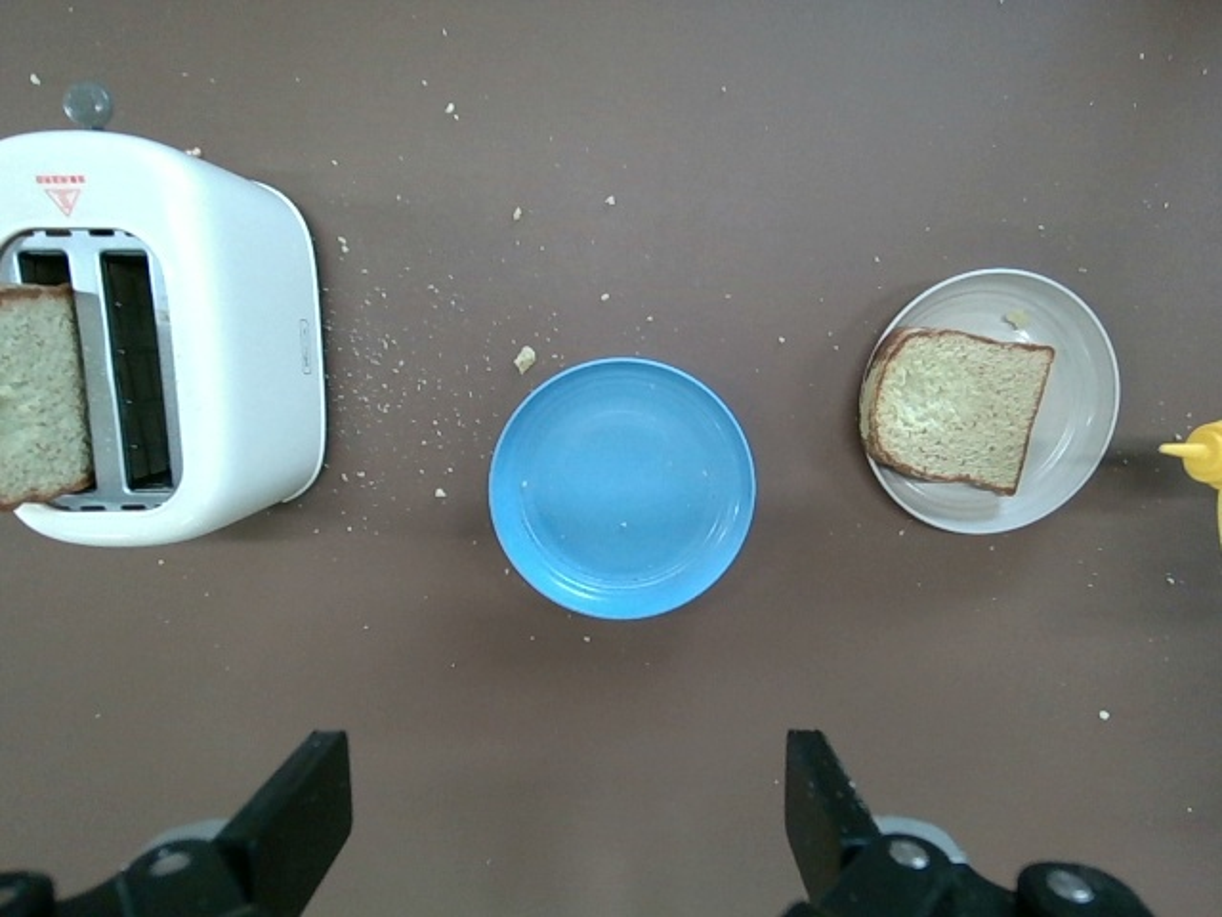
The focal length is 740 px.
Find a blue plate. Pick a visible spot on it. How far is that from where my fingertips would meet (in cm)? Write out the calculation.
Where the fingertips would meet: at (571, 746), depth ≈ 16.4 cm
Blue plate: at (621, 486), depth ≈ 56.8 cm
Forward = object depth - fingertip depth = 56.8 - 16.4 = 40.4 cm
Right of the fingertips ≈ 1.3 cm
Down from the fingertips ≈ -4.7 cm
Total distance = sqrt(forward^2 + right^2 + down^2) = sqrt(40.4^2 + 1.3^2 + (-4.7)^2) = 40.7 cm
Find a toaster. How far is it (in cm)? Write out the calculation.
Position in the image: (184, 256)
Opposite edges: (151, 142), (174, 541)
Size in the image = sqrt((174 - 151)^2 + (541 - 142)^2) = 400 px
Physical size ≈ 21.1 cm
Depth = focal length * physical size / size in the image = 740 * 21.1 / 400 = 39.0 cm
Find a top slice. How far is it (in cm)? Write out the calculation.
Position in the image: (948, 396)
Opposite edges: (937, 480), (965, 333)
Size in the image = sqrt((965 - 937)^2 + (480 - 333)^2) = 150 px
Physical size ≈ 10.7 cm
Depth = focal length * physical size / size in the image = 740 * 10.7 / 150 = 52.8 cm
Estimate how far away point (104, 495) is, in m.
0.404
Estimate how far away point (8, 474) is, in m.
0.355
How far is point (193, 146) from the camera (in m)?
0.523
